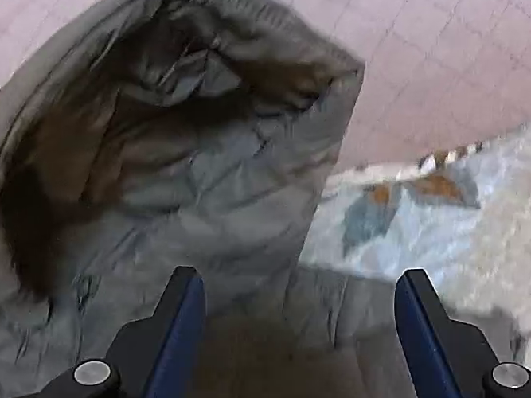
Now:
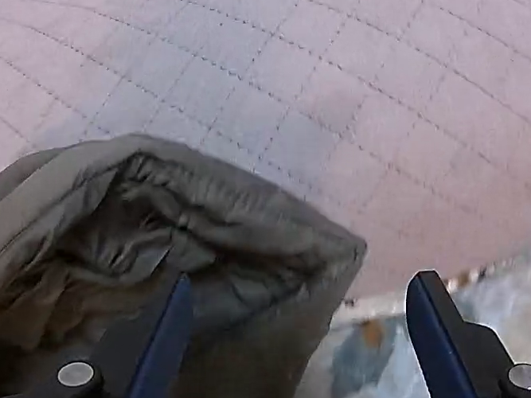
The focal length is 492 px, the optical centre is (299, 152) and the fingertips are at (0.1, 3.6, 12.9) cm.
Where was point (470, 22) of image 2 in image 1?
out of view
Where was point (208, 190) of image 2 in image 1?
[237, 6]
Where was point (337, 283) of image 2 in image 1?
[344, 100]
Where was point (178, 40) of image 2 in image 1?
out of view
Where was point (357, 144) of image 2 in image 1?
[358, 12]
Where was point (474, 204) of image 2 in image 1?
[465, 71]
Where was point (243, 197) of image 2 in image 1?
[264, 13]
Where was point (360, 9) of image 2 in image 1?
out of view
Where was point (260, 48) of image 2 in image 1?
out of view
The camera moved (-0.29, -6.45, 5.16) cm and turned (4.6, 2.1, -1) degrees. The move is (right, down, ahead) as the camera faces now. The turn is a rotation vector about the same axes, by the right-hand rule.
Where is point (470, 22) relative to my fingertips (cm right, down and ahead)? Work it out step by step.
In image 1: out of view, so can't triangulate
Depth by eye ≈ 29.3 cm
Right of the camera ≈ 10.9 cm
Down from the camera ≈ -8.3 cm
From the fingertips = (right, down, depth) - fingertips = (10.9, -8.3, 29.3) - (0.1, 3.6, 12.9) = (10.8, -11.9, 16.4) cm
Between the fingers? no
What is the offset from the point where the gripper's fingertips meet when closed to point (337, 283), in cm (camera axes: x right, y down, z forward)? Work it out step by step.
In image 1: (344, 100)
Lens distortion: small
Corrected for the turn = (344, 100) rotated by (-4.6, -2.1, 1) degrees = (326, 140)
Parallax in y = 140 - 283 = -143 px
Pixels from centre = 140 - 152 = -12 px
Depth = (focal length · move down - pixels from centre · move ahead) / parallax = (492 · (-6.45) - (-12) · 5.16) / (-143) = (-3173.4 - (-61.92)) / (-143) = -3111.48 / (-143) = 21.8 cm
Right of the camera ≈ 1.8 cm
Down from the camera ≈ 6.0 cm
From the fingertips = (right, down, depth) - fingertips = (1.8, 6.0, 21.8) - (0.1, 3.6, 12.9) = (1.7, 2.4, 8.9) cm
Between the fingers? no
